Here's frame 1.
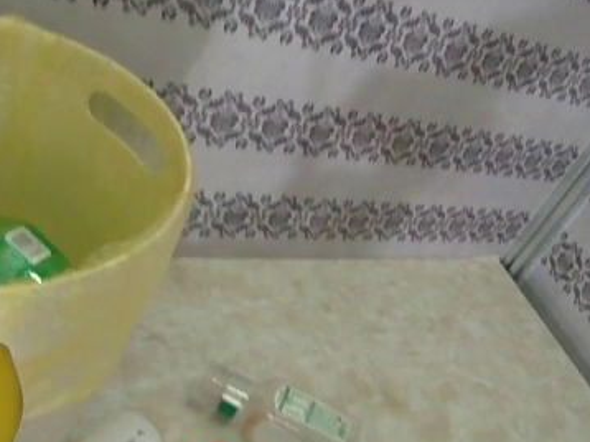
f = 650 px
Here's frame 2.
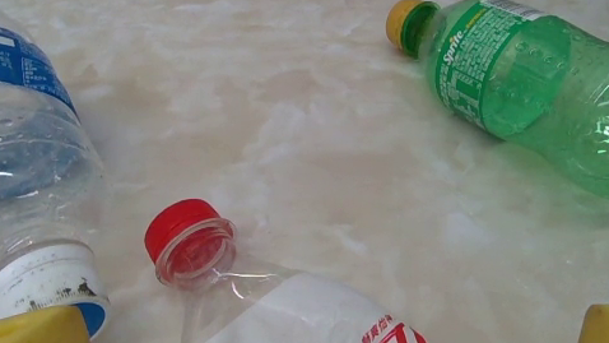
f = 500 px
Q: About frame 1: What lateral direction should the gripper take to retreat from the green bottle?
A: right
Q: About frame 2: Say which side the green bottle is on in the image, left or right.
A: right
